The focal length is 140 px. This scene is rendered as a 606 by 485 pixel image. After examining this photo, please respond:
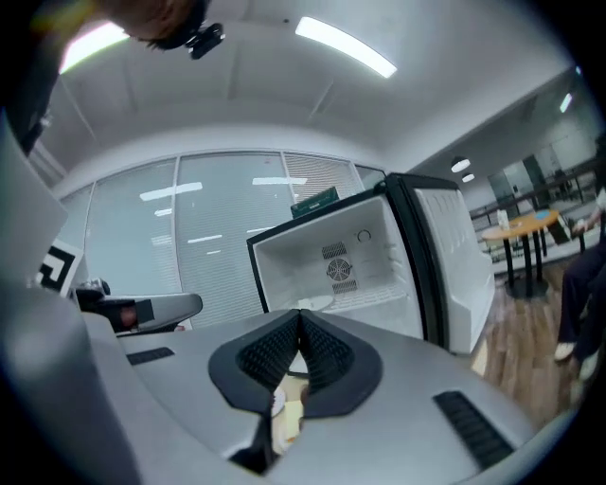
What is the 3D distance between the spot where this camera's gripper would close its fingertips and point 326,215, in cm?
26.0

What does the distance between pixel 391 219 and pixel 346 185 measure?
5.512 feet

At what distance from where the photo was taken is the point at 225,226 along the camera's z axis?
1106 millimetres

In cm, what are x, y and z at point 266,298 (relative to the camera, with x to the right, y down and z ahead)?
(-10.5, 16.8, 39.4)

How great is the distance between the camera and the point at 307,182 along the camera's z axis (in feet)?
5.002

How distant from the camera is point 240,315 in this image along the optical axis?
982 mm

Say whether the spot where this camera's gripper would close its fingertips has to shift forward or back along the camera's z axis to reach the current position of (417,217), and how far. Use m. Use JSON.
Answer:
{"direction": "forward", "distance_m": 0.111}

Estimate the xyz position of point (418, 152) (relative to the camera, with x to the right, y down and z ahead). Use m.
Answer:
(1.889, -1.446, 1.752)

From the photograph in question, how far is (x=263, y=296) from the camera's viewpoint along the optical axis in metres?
0.398

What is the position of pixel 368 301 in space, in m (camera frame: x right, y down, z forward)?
(0.167, 0.153, 0.328)

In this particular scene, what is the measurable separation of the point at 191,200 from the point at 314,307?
131.5 centimetres

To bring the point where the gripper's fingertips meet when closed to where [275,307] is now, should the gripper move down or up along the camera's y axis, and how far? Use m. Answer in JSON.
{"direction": "down", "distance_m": 0.146}

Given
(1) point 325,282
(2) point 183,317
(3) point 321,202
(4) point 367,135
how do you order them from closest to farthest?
(2) point 183,317
(3) point 321,202
(1) point 325,282
(4) point 367,135

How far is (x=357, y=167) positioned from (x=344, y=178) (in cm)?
49.2

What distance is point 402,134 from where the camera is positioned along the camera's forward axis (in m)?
1.852

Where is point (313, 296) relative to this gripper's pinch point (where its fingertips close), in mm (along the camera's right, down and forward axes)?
(52, 172, 446)

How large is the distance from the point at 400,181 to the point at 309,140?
6.363ft

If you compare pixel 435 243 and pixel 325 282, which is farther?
pixel 325 282

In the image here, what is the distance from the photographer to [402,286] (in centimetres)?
30.7

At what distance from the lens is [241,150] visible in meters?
1.292

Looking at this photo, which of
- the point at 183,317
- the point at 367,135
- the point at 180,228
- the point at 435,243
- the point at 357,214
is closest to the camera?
the point at 183,317

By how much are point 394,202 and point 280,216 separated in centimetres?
113.1

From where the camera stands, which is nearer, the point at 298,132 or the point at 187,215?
the point at 187,215

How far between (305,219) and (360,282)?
12.26 inches

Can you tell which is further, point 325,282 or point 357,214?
point 325,282

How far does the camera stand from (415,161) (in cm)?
184.4

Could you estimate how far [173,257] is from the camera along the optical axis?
2.925 feet
